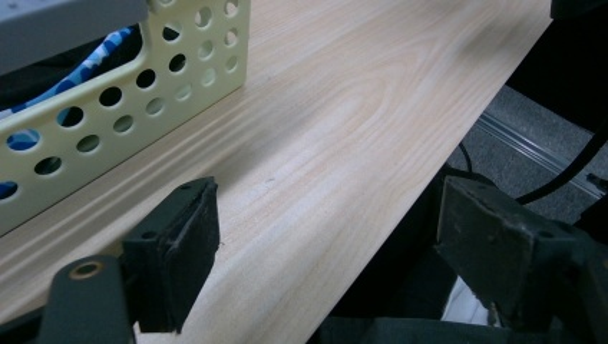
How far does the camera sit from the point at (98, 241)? ~12.2 centimeters
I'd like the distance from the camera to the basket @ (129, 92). ~11.9 centimeters
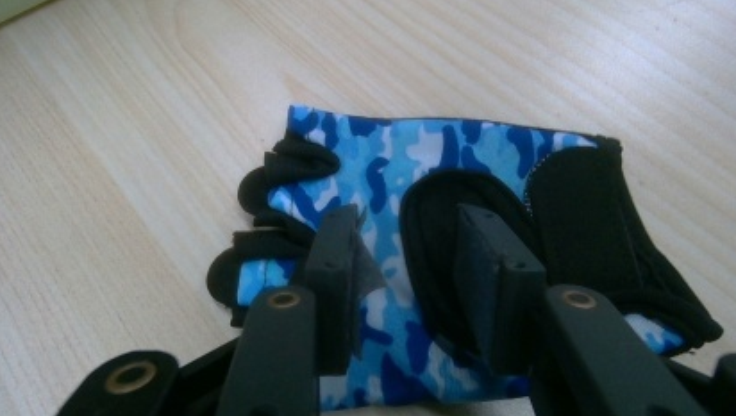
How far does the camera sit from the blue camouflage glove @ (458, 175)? ~10.1 centimeters
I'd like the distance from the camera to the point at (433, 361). ~8.3 centimeters
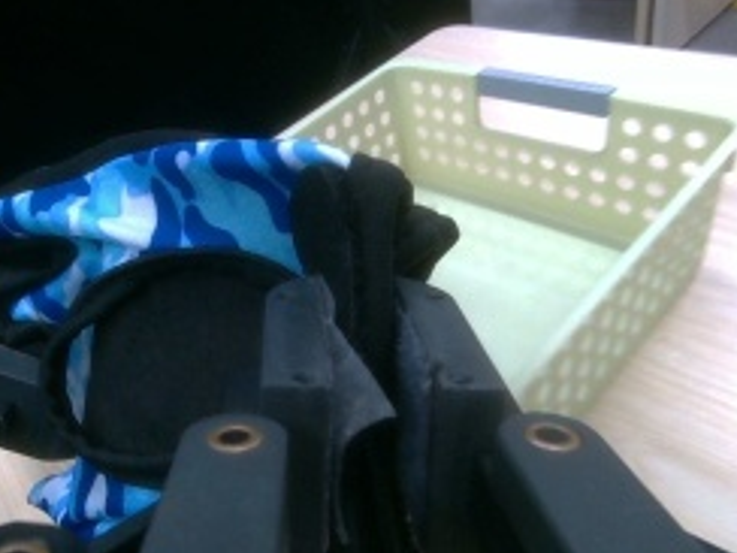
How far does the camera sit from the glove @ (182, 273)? ~10.9 centimeters
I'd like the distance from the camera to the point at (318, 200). ~9.9 centimeters
